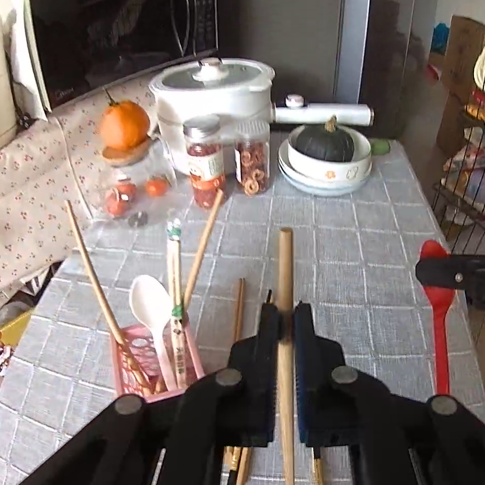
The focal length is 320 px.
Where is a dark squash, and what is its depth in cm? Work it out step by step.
Location: (326, 142)
Endpoints: (294, 139), (353, 139)
Span in the image = 353 - 294 = 59 px
Real span ≈ 9.9 cm
Distance = focal length · real span / span in the image = 320 · 9.9 / 59 = 53.7 cm
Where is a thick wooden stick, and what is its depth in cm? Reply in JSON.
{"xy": [288, 405], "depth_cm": 15.4}
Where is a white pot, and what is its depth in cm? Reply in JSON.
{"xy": [227, 88], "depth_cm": 47.1}
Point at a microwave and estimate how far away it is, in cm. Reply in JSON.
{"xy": [96, 26], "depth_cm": 43.4}
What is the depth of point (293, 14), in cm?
70.7
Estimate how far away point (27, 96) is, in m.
0.439
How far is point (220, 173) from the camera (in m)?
0.496
